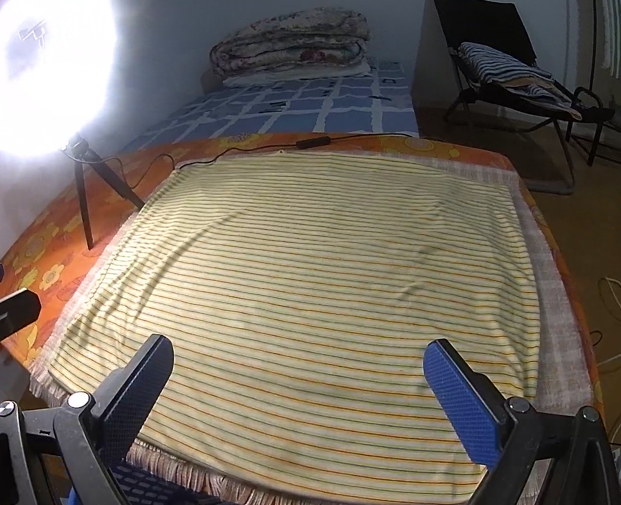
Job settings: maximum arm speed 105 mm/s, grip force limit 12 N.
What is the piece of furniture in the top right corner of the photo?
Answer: It is a dark chair with a striped cushion or folded cloth on it.
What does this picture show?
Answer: It shows a striped cloth spread over a table in a bedroom, with a robot's or hand-held device's grippers reaching in at the bottom.
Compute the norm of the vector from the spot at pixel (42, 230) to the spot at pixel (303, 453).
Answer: About 30.7 inches, straight-line.
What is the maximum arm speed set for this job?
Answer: 105 mm/s
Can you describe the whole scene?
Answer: A yellowish striped cloth lies over other layers of fabric, including an orange floral one, with black and blue grippers in the foreground. A bright lamp glows at the left. Behind are a bed with blue patterned bedding and a folded quilt, and a chair to the right.
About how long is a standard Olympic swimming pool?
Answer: An Olympic swimming pool is 50 metres long.
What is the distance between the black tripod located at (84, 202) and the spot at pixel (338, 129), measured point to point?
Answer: 22.9 inches
